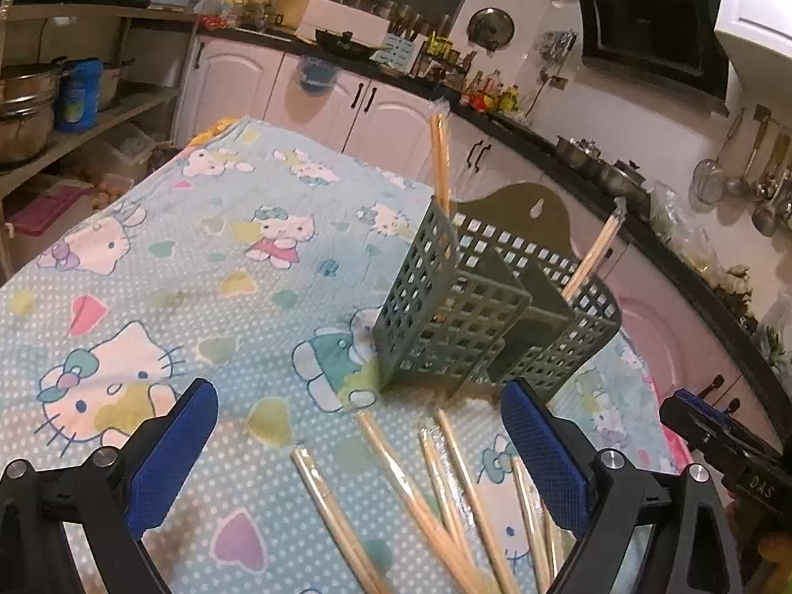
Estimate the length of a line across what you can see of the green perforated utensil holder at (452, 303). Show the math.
Physical size ≈ 13.1 cm
Edge pixels: (420, 384), (492, 227)
Size in pixels = √((492 - 420)² + (384 - 227)²) = 173 px
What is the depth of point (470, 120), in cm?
136.6
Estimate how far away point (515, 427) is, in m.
0.099
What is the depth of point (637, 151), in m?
1.052
